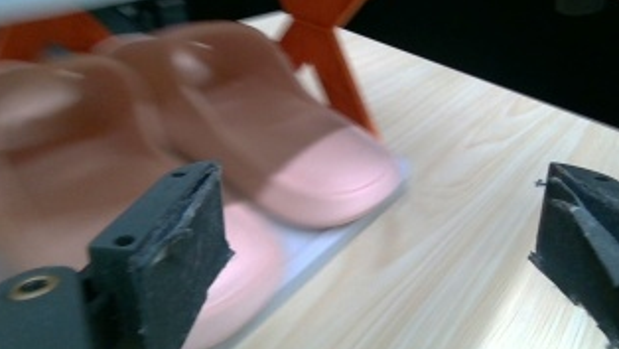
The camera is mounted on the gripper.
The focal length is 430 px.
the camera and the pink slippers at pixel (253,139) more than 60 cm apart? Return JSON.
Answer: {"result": false}
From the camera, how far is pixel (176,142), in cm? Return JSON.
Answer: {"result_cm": 25.9}
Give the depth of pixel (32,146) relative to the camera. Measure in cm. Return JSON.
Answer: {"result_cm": 23.3}
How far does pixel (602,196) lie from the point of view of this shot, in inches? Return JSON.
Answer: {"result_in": 3.0}
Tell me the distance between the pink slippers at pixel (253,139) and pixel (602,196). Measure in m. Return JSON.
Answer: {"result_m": 0.210}
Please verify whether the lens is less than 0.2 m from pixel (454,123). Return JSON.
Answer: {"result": false}
